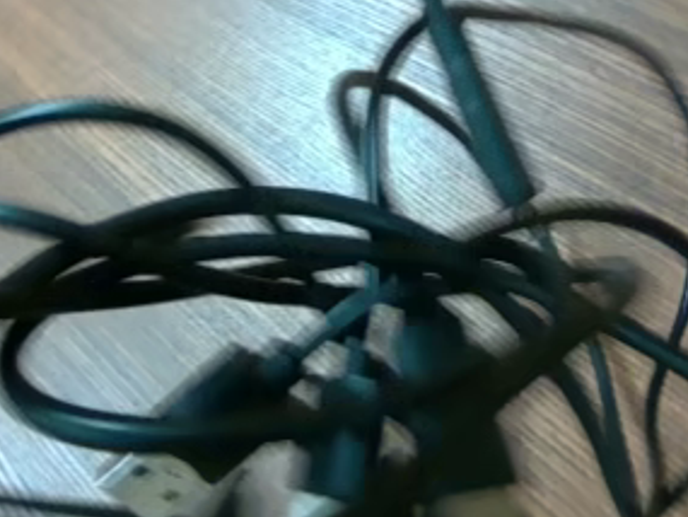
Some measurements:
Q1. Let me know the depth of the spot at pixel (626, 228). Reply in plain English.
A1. The camera sees the spot at pixel (626, 228) at a depth of 0.251 m.

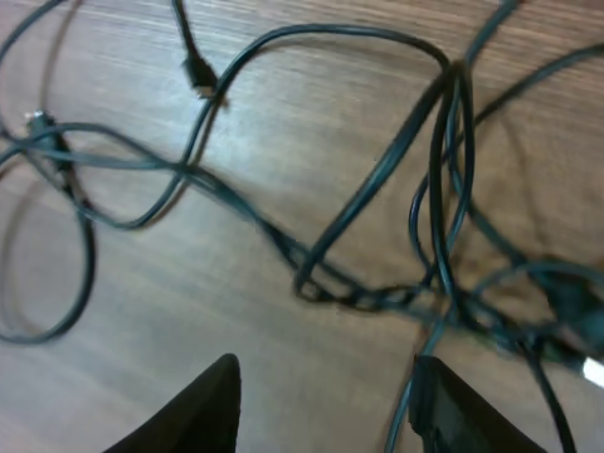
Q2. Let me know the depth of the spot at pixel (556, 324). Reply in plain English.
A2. The camera sees the spot at pixel (556, 324) at a depth of 0.148 m.

